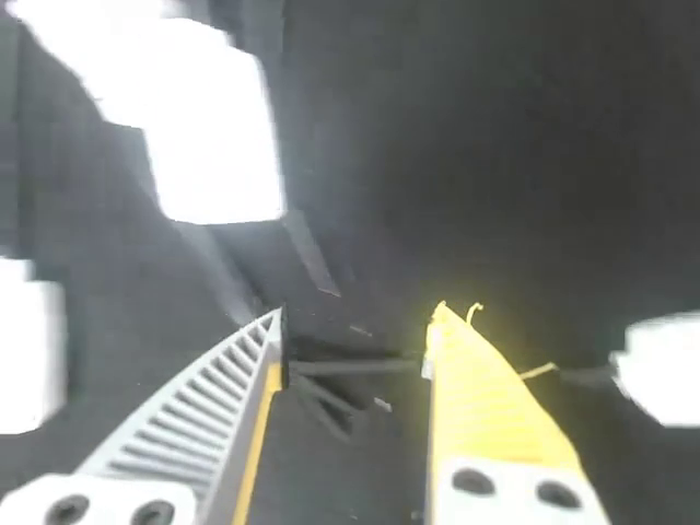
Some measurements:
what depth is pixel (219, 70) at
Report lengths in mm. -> 146
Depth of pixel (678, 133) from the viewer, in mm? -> 175
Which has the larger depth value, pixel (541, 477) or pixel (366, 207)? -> pixel (366, 207)
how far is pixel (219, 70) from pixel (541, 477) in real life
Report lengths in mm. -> 130
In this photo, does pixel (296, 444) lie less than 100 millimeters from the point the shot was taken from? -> nope
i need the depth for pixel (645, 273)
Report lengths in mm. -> 183
